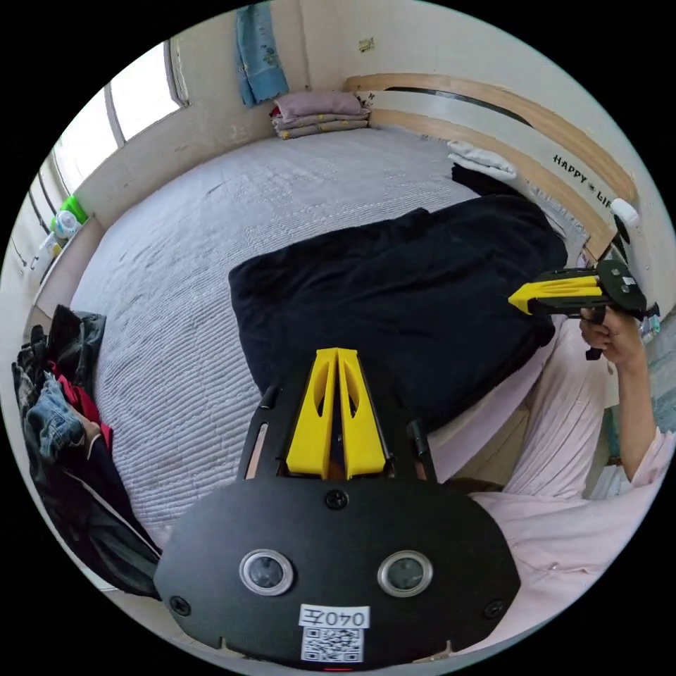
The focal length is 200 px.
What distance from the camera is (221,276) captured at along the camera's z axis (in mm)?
325

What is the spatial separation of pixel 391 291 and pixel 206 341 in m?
0.278

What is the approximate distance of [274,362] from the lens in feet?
0.702

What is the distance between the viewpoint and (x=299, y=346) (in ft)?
0.725

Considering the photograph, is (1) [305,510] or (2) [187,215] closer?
(1) [305,510]

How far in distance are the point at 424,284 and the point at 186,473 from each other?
1.349 feet

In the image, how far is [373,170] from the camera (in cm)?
53.8

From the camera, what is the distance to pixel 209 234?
40.5 cm

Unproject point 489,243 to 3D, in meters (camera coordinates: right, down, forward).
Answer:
(0.285, -0.195, 0.288)

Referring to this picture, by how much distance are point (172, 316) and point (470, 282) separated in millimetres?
508

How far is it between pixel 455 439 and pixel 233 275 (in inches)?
14.59

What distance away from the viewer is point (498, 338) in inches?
7.96

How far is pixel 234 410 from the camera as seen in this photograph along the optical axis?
0.216m

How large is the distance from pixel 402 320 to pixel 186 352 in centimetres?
31.8

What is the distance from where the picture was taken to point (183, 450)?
0.191 meters

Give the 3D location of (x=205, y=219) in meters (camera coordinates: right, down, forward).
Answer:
(-0.418, -0.386, 0.454)

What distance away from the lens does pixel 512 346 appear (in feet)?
0.647

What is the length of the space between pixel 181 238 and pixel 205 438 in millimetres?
575

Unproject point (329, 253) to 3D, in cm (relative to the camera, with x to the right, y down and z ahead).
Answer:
(-1.6, -13.3, 27.1)

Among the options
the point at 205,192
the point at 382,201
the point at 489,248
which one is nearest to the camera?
the point at 489,248

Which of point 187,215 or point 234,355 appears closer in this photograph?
point 234,355

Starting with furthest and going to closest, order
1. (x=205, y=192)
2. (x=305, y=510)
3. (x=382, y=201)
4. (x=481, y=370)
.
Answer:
(x=205, y=192), (x=382, y=201), (x=481, y=370), (x=305, y=510)

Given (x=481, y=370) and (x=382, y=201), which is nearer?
(x=481, y=370)
